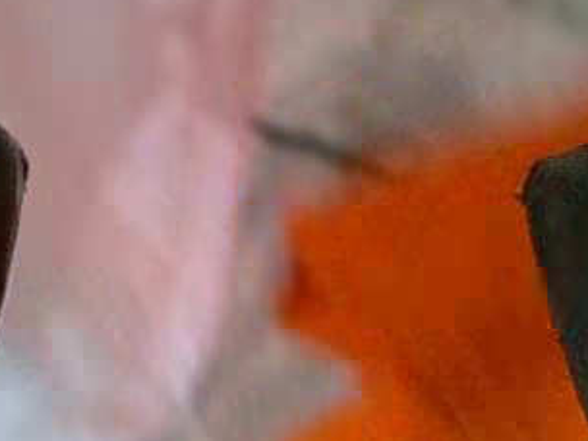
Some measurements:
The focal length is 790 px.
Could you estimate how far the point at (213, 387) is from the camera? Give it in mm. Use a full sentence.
Along the camera's viewing axis, the point at (213, 387) is 734 mm out.

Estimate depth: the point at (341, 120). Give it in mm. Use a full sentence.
Measured from the camera, the point at (341, 120) is 898 mm away.

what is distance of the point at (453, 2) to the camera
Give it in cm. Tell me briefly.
The depth of the point at (453, 2) is 103.0 cm.

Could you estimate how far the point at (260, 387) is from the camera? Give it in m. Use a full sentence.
The point at (260, 387) has a depth from the camera of 0.744 m.

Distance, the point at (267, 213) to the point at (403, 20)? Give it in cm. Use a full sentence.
The vector from the point at (267, 213) to the point at (403, 20) has a length of 34.2 cm.

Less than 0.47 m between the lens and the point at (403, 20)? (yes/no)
no

